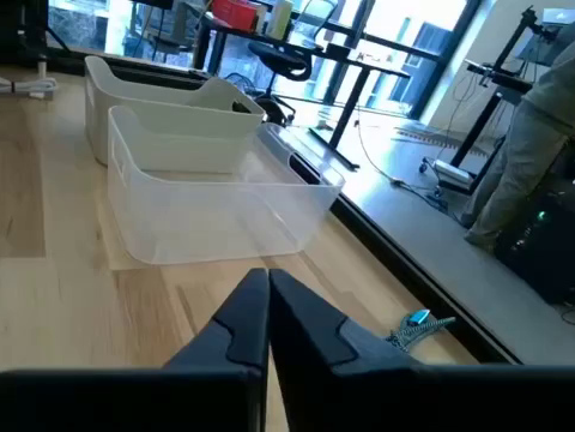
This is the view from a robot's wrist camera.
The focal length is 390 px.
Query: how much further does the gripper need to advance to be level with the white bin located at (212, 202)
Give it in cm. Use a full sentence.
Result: Along the gripper's pointing direction, the white bin located at (212, 202) lies ahead of the fingertips by 17.8 cm.
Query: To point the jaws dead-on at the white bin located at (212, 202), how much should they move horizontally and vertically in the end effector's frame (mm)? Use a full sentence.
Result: The alignment correction needed for the white bin located at (212, 202) in the end effector's frame is 27 mm to the left and 35 mm down.
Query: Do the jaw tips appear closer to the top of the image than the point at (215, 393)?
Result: Yes.
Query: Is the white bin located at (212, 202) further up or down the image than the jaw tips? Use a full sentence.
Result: The white bin located at (212, 202) is further up in the image.
